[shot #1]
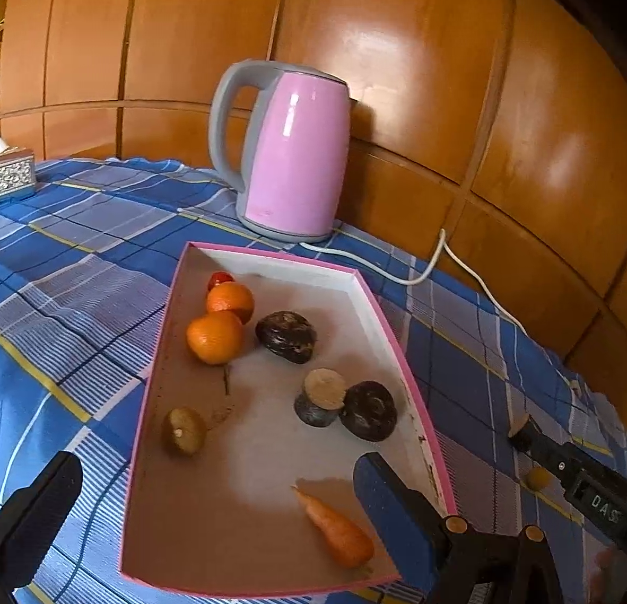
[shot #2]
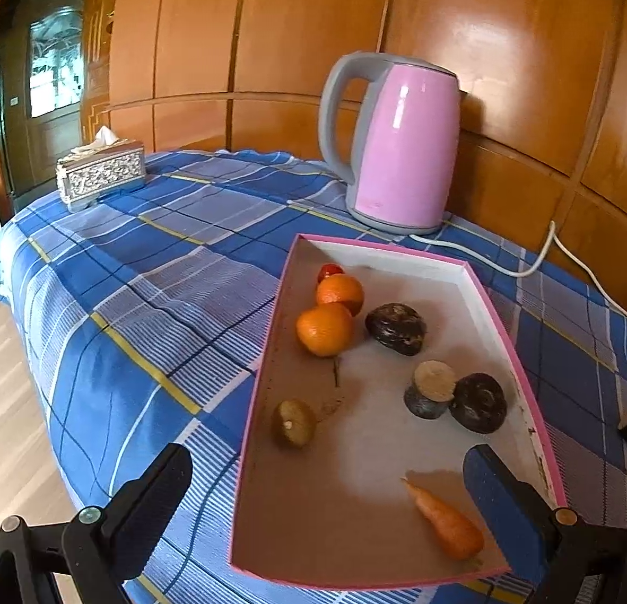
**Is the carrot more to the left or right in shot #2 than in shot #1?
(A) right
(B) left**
(A)

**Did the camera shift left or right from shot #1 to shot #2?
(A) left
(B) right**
(A)

